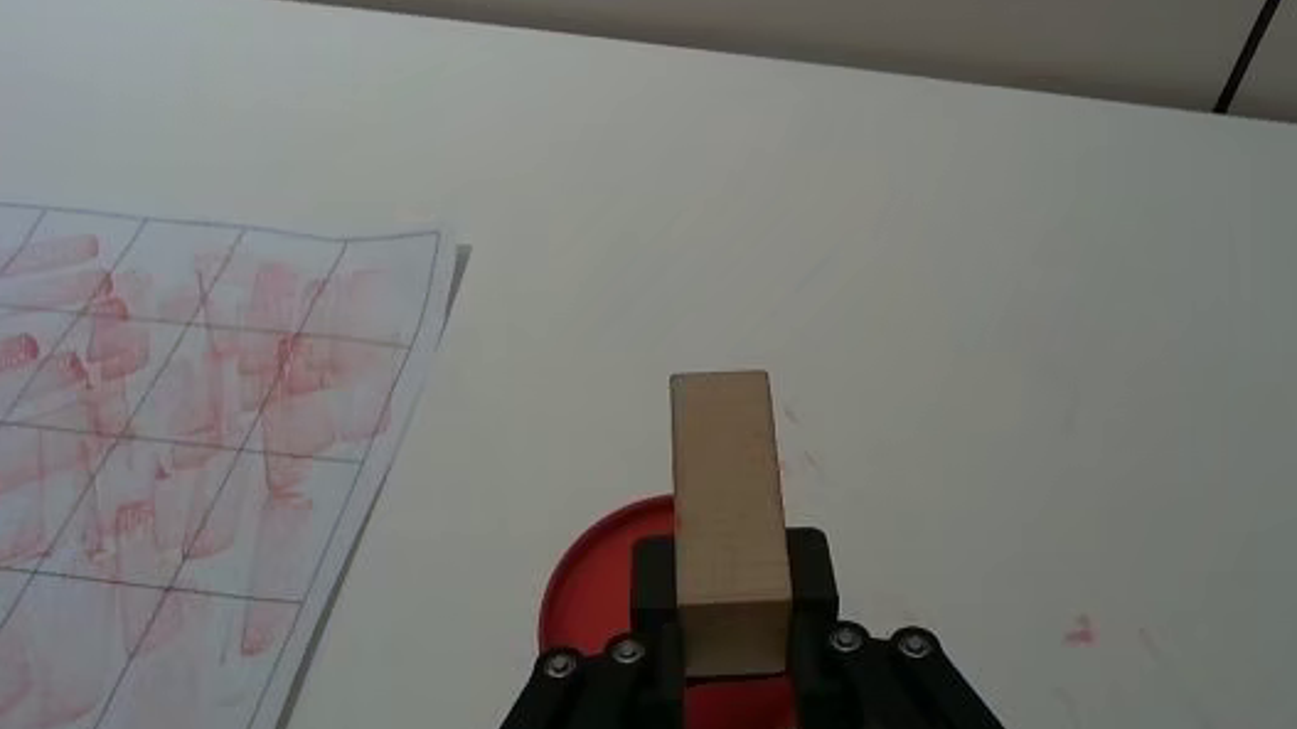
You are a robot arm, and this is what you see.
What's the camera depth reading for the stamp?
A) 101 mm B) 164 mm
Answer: B
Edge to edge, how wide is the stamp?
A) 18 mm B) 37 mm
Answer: A
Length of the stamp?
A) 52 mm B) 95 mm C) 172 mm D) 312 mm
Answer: A
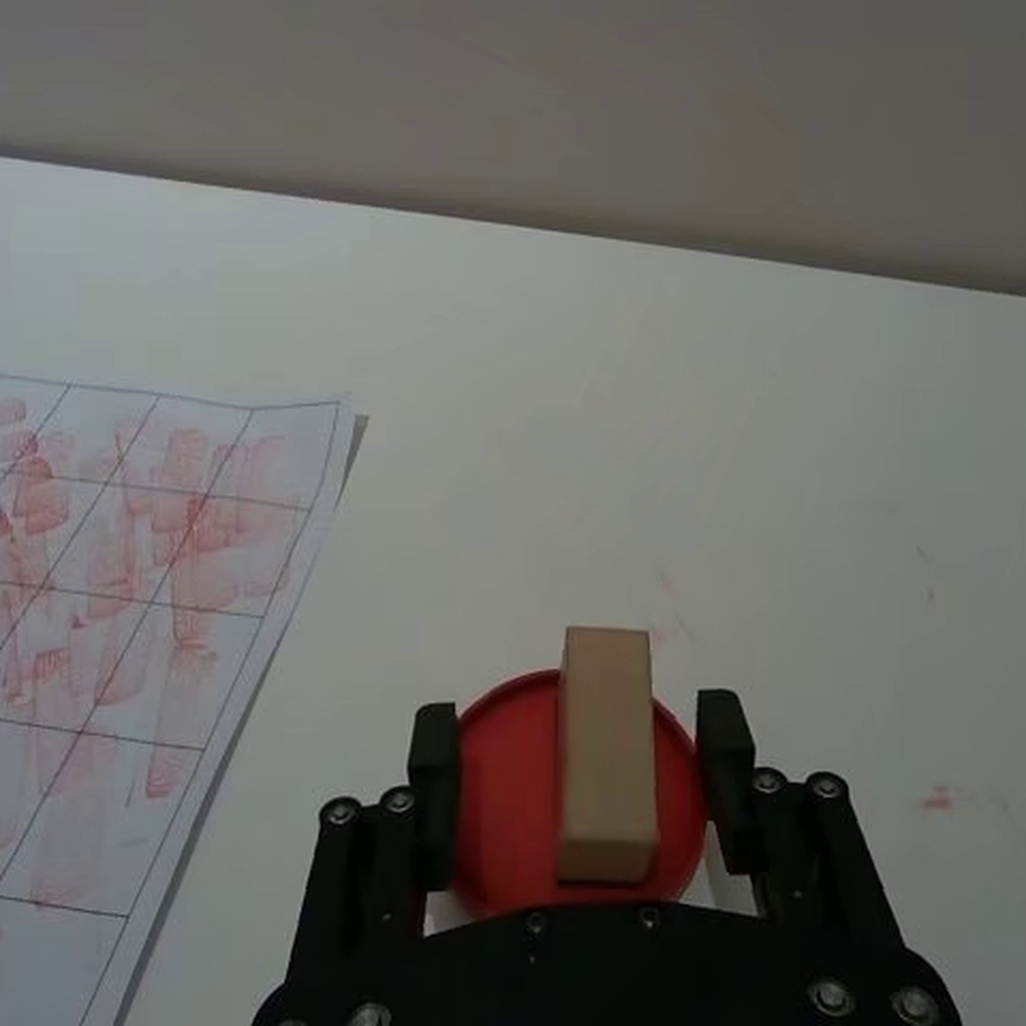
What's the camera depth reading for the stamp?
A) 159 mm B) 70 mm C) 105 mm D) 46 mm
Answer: A
